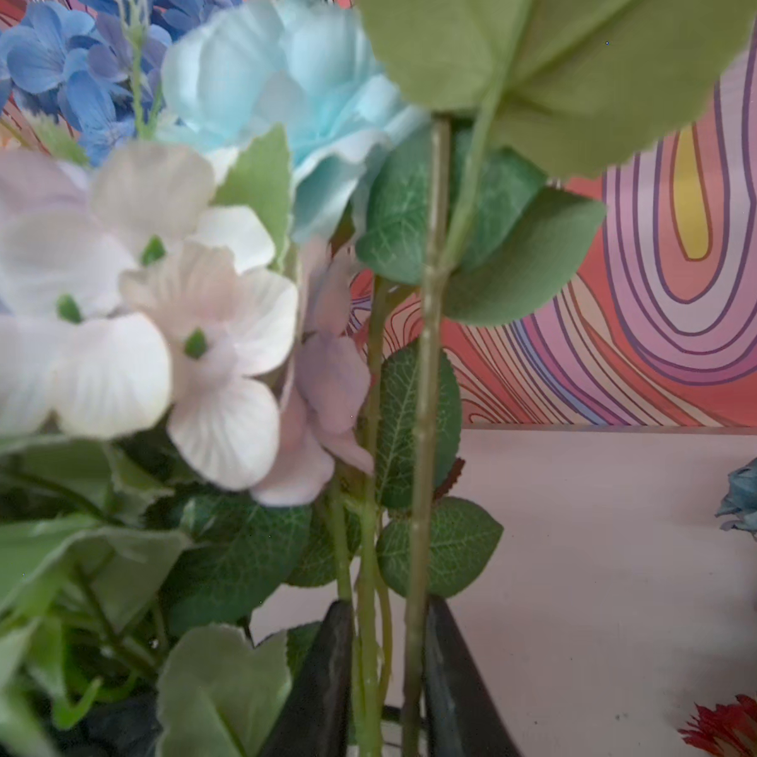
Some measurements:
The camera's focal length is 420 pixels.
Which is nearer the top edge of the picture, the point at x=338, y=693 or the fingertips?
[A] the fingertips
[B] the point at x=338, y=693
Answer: [A] the fingertips
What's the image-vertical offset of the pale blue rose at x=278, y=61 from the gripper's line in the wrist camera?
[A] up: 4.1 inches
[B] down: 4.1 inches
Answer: [A] up: 4.1 inches
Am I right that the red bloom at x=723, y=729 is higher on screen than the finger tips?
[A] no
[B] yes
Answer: [A] no
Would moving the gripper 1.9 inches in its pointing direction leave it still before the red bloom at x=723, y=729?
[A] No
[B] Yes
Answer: [B] Yes
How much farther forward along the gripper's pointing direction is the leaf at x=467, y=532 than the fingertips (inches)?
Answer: 1.3 inches.
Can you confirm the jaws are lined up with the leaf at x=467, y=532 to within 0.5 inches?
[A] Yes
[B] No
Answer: [B] No
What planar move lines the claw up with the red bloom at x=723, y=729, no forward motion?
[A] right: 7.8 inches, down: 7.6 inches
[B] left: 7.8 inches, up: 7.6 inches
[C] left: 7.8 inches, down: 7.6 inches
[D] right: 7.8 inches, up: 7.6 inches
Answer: [A] right: 7.8 inches, down: 7.6 inches
